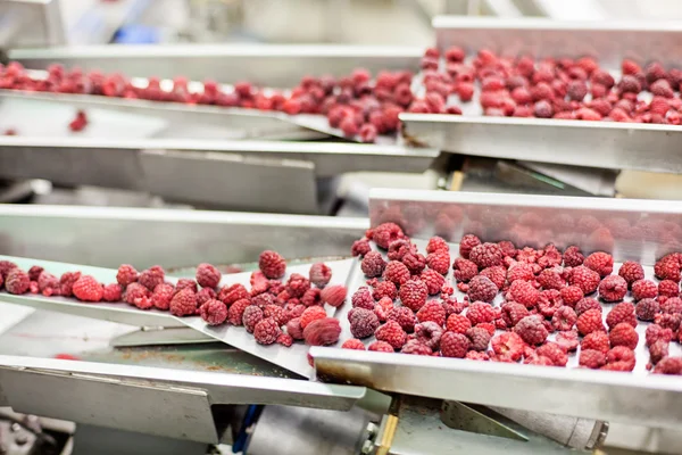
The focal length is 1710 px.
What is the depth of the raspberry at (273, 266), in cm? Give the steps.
Edge pixels: (272, 250), (272, 279)
Real size: about 2.2 cm
Size in pixels = 279 - 250 = 29 px
Depth = focal length * real size / size in pixels = 1710 * 2.2 / 29 = 129.7 cm
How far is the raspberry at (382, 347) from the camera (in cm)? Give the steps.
Edge pixels: (368, 347), (394, 350)
Real size: about 1.9 cm
Size in pixels = sqrt((394 - 368)^2 + (350 - 347)^2) = 26 px
Depth = focal length * real size / size in pixels = 1710 * 1.9 / 26 = 125.0 cm
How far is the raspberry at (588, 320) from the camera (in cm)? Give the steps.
Edge pixels: (575, 325), (602, 318)
Real size: about 2.0 cm
Size in pixels = sqrt((602 - 575)^2 + (325 - 318)^2) = 28 px
Depth = focal length * real size / size in pixels = 1710 * 2.0 / 28 = 122.1 cm
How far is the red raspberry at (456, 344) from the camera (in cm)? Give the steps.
Edge pixels: (439, 344), (470, 344)
Real size: about 2.2 cm
Size in pixels = 470 - 439 = 31 px
Depth = focal length * real size / size in pixels = 1710 * 2.2 / 31 = 121.4 cm
